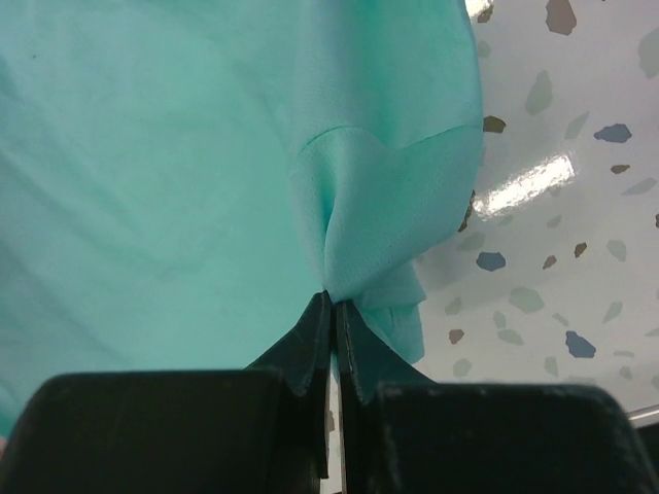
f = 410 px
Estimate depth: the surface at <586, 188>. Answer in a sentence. From the lens, the surface at <586, 188> is about 208 mm away.
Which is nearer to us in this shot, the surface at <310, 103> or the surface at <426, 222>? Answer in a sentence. When the surface at <310, 103> and the surface at <426, 222> are compared by distance to the camera, the closer is the surface at <426, 222>.
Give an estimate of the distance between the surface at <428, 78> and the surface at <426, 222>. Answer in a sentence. The segment joining the surface at <428, 78> and the surface at <426, 222> has a length of 70 mm.
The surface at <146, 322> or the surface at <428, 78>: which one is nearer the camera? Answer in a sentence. Between the surface at <146, 322> and the surface at <428, 78>, the one closer to the camera is the surface at <428, 78>.
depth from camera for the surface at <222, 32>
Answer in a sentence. Relative to the camera, the surface at <222, 32> sits at a depth of 223 mm.
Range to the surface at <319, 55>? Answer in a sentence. From where the picture was taken, the surface at <319, 55> is about 195 mm away.
